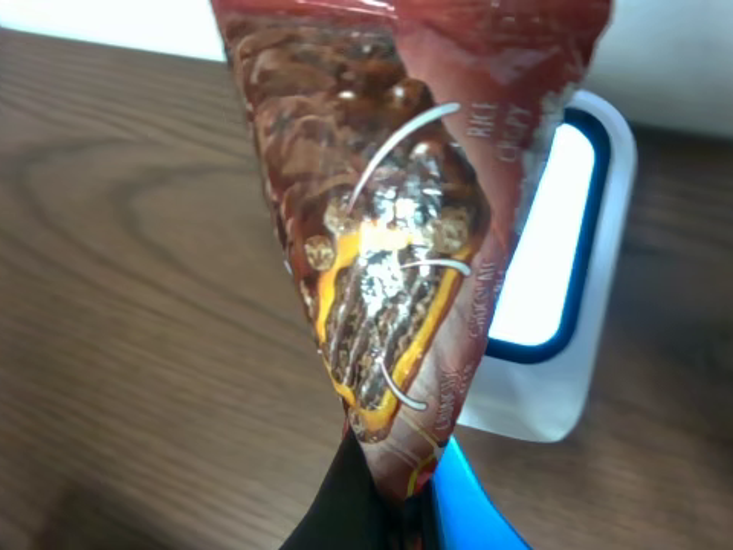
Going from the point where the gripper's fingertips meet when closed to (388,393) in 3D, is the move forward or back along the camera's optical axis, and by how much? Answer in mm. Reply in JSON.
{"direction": "back", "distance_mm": 31}

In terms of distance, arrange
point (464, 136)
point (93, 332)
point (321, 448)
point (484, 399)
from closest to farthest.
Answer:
1. point (464, 136)
2. point (484, 399)
3. point (321, 448)
4. point (93, 332)

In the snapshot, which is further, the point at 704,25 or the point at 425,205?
the point at 704,25

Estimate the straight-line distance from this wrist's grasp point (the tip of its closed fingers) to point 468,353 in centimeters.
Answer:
3.9

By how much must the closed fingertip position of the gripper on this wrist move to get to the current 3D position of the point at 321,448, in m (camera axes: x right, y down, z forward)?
(-0.024, 0.044, 0.132)

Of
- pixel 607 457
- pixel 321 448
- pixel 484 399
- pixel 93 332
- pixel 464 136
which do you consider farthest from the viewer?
pixel 93 332

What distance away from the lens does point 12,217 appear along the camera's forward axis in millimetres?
308

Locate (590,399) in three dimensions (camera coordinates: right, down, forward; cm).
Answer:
(9.6, 5.4, 20.9)

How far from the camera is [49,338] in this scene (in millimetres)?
275

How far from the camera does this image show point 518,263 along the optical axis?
6.23 inches

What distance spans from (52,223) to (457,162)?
310mm

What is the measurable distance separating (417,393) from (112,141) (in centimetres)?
31.1

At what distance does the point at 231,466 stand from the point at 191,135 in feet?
0.620

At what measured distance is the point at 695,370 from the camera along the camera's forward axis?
0.204 m

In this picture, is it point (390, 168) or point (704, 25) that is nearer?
point (390, 168)

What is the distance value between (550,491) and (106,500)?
205 mm

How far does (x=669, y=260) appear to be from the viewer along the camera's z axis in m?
0.220

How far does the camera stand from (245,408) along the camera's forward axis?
240 millimetres

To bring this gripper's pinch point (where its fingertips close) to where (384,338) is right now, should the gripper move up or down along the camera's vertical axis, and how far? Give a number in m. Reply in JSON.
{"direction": "up", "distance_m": 0.026}

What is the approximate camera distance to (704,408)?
0.651 feet

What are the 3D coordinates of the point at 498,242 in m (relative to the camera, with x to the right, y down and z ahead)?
(0.017, -0.004, 0.063)

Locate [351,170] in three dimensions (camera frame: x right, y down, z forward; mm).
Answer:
(-2, -13, 64)

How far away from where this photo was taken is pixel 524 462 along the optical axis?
0.679ft

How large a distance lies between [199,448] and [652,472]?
20.1cm

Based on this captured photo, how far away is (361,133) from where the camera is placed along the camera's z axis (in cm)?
6.3

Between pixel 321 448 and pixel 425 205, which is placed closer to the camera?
pixel 425 205

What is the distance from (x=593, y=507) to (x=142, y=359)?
222 millimetres
